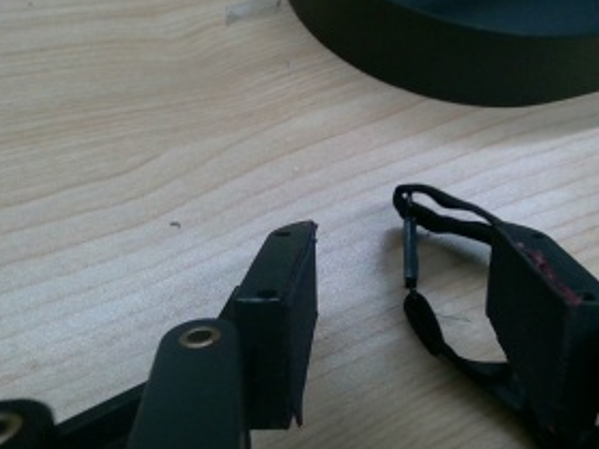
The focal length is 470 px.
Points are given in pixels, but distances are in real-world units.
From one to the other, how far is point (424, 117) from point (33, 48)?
0.435ft

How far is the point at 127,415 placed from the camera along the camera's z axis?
6.7 cm

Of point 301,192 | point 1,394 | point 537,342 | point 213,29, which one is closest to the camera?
point 537,342

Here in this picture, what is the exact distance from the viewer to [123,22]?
0.574 ft

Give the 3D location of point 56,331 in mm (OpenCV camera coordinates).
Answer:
(-58, 26, 120)

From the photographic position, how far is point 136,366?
0.379 feet

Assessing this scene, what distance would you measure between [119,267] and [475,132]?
0.12 m

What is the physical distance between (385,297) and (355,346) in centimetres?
1.6

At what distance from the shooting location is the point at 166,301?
0.404ft

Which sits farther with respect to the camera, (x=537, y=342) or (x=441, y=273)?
(x=441, y=273)

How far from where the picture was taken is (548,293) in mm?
71

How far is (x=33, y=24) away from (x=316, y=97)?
0.334 ft

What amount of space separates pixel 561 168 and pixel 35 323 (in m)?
0.15

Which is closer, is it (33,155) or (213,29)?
(33,155)

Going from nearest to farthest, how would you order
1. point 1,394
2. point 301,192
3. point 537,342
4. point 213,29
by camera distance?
point 537,342 → point 1,394 → point 301,192 → point 213,29

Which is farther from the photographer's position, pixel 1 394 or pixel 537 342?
pixel 1 394

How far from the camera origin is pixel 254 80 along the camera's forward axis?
0.16m

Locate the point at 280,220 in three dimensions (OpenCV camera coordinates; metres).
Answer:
(-0.005, -0.001, 0.134)

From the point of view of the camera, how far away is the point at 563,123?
151mm

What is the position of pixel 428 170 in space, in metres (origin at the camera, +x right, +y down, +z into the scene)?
(0.040, -0.017, 0.142)

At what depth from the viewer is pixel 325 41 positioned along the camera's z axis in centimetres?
16.7

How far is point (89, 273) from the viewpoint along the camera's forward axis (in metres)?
0.13

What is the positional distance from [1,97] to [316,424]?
13.8cm
